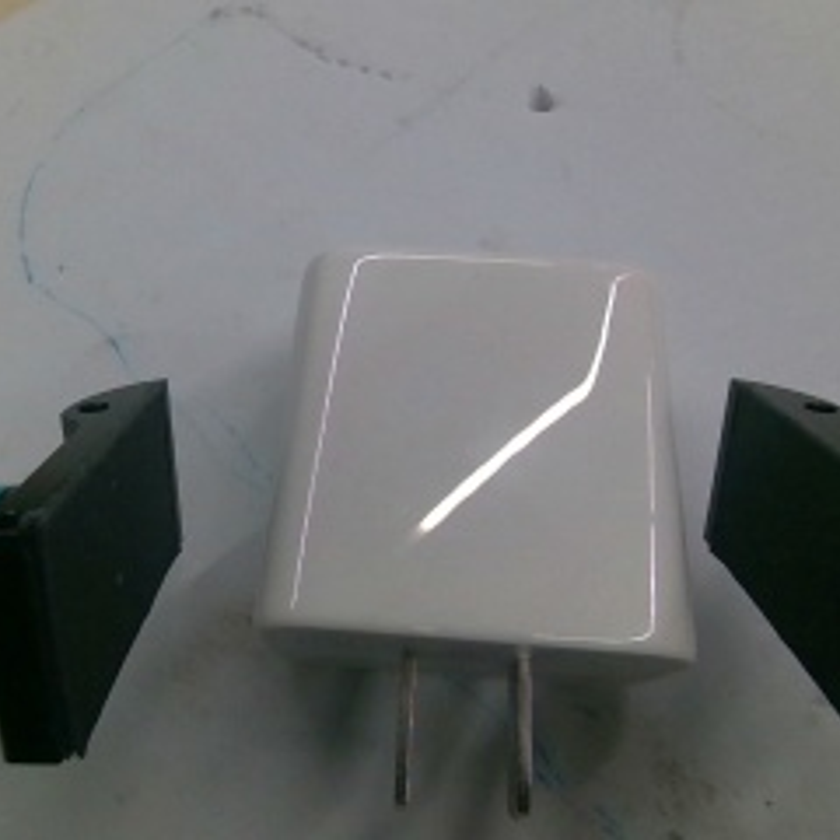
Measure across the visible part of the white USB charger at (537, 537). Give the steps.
Actual span ≈ 4.3 cm
Endpoints: (275, 523), (681, 546)
Span in the image = √((681 - 275)² + (546 - 523)²) = 407 px
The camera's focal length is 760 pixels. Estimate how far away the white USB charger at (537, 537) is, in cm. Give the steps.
Depth = focal length × actual span / span in the image = 760 × 4.3 / 407 = 8.0 cm
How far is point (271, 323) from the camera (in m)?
0.123
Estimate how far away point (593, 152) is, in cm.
14.0
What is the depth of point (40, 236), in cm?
13.0
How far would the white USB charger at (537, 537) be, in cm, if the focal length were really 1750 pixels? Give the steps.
Depth = focal length × actual span / span in the image = 1750 × 4.3 / 407 = 18.5 cm
